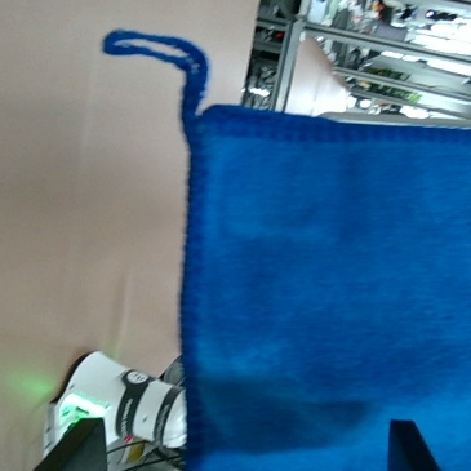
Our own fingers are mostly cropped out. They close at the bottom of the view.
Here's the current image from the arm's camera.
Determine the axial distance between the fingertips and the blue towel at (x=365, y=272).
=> 0.005 m
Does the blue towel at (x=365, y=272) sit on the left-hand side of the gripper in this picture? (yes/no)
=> no
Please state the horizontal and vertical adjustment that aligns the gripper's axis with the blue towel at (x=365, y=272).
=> 0.039 m right, 0.059 m up
